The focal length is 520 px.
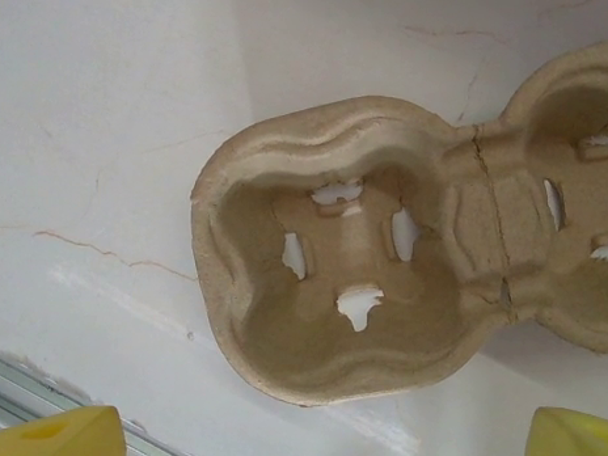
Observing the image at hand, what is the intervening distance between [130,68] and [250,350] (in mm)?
137

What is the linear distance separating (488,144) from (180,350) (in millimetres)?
159

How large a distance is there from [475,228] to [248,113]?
0.11 metres

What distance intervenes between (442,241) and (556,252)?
0.06 m

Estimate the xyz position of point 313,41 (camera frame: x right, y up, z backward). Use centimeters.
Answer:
(0.4, 7.9, -22.1)

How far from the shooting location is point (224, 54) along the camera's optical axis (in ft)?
0.74

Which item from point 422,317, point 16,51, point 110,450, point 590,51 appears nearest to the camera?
point 110,450

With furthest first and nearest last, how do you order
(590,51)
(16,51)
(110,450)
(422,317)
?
(16,51) → (422,317) → (590,51) → (110,450)

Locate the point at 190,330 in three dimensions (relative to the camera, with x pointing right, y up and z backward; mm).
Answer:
(-52, -47, -236)

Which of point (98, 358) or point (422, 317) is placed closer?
point (422, 317)

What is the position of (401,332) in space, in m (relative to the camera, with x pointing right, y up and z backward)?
(0.038, -0.040, -0.197)

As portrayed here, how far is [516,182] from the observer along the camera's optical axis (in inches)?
6.81

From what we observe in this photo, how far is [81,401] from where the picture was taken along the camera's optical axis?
24.5 centimetres

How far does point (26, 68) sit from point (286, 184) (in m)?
0.14

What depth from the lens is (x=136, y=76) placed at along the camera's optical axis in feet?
0.76

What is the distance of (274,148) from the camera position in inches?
7.31

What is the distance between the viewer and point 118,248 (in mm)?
239

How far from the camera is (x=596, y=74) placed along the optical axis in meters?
0.17

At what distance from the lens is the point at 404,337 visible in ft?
0.63

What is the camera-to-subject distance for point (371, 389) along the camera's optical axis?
0.594 feet

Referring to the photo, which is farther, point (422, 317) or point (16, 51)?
point (16, 51)

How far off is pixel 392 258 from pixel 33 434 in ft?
0.54

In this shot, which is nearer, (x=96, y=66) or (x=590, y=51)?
(x=590, y=51)
